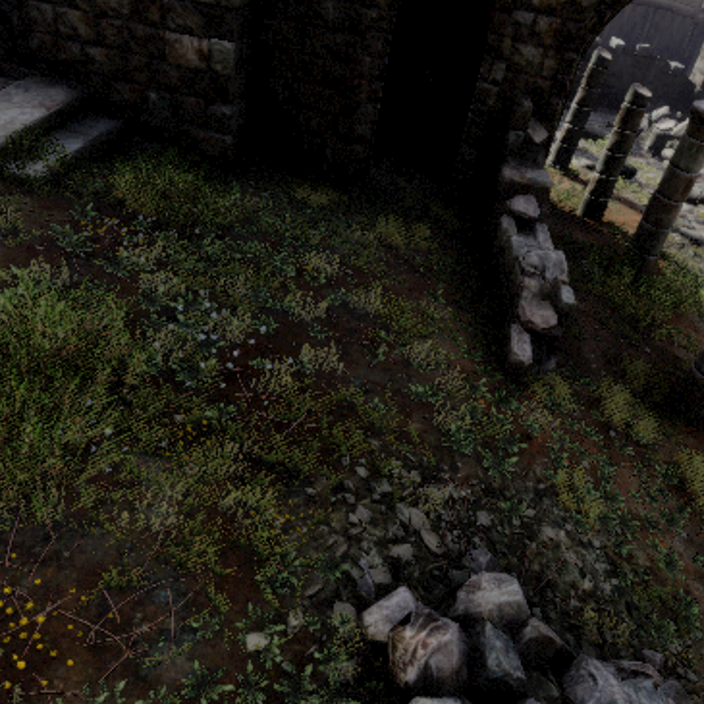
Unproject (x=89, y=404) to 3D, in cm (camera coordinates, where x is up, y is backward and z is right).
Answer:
(-38, -455, -189)

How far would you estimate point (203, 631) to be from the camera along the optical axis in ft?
12.2

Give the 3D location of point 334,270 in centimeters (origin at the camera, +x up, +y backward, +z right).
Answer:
(100, -776, -20)

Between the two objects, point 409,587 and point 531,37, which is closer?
point 409,587

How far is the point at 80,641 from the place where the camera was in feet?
12.0

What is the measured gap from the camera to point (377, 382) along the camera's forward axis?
253 inches

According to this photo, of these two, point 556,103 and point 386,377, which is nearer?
point 386,377

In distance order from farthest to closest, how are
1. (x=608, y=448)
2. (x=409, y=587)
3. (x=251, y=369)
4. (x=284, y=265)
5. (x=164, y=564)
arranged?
(x=284, y=265) > (x=608, y=448) > (x=251, y=369) > (x=409, y=587) > (x=164, y=564)

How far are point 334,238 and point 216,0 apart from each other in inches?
138

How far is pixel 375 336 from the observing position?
7.05m

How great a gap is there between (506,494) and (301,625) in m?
2.59

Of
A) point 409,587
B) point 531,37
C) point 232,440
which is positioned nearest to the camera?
point 409,587

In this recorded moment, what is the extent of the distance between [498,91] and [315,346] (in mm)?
5558

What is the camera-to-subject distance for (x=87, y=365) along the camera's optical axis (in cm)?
512

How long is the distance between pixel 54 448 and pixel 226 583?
151 centimetres

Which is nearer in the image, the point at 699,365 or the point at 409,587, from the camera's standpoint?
the point at 409,587

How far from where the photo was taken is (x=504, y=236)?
8.81 m

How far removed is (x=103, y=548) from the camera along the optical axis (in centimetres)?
407

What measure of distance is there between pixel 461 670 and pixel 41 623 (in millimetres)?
2687

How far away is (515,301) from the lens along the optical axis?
7733 millimetres

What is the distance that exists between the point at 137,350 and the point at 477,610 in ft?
11.4

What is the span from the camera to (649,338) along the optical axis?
9957mm

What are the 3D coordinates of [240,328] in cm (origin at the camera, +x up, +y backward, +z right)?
(22, -627, -111)
